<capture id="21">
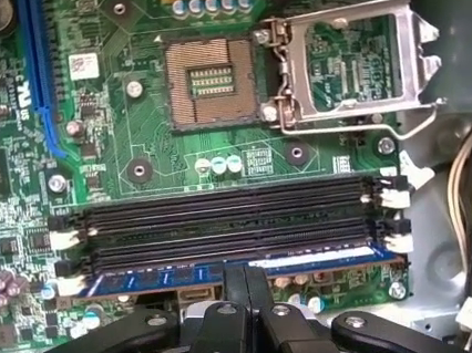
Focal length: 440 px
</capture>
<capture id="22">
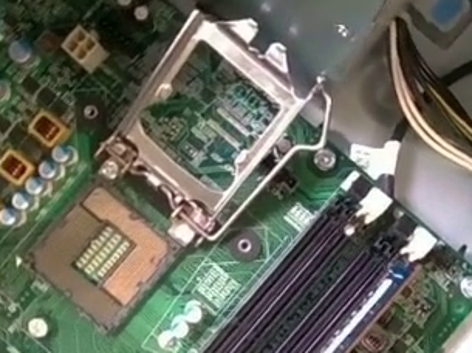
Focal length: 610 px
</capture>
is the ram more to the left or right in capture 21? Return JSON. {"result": "left"}
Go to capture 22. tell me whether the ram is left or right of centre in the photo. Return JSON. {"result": "right"}
